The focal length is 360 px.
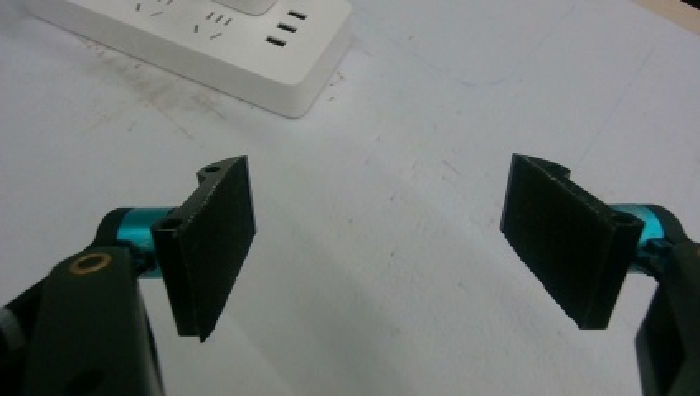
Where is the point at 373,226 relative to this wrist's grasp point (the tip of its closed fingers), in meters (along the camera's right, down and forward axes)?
(0.004, 0.009, 0.084)

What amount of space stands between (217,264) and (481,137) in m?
0.194

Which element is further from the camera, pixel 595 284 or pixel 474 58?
pixel 474 58

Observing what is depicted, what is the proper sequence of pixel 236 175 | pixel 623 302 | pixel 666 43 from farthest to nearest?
pixel 666 43
pixel 623 302
pixel 236 175

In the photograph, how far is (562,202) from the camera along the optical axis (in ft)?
0.279

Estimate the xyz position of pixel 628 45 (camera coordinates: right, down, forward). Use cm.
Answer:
(22.6, -12.4, 28.9)

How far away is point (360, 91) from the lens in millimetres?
242

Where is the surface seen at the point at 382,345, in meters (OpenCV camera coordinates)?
(0.015, 0.070, 0.168)

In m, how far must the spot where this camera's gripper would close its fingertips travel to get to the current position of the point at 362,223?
0.085

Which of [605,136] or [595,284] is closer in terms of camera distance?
[595,284]

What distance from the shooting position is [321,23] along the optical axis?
0.226 m

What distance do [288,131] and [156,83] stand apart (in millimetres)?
94

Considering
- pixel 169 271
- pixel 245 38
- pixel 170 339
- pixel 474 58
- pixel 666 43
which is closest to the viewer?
pixel 169 271

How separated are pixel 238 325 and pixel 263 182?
78mm

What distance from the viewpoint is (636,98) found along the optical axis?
0.260 metres

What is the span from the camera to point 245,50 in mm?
210

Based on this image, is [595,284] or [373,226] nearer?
[595,284]

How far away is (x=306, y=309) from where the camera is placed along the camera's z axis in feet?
0.567

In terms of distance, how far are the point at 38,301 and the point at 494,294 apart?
179mm

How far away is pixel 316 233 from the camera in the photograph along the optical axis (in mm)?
192

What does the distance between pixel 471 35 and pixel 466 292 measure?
0.202 meters

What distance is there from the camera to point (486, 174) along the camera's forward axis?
0.716 ft

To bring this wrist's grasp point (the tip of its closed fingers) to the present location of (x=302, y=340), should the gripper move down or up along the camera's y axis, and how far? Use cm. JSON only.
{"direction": "down", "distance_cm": 6.0}

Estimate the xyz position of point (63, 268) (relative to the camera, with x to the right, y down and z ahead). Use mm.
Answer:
(-53, 13, 66)

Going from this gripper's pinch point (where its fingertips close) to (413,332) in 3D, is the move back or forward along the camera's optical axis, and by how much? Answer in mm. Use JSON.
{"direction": "forward", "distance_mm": 60}

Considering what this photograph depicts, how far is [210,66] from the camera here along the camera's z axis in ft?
0.704

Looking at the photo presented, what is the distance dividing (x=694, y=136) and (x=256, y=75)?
296 mm
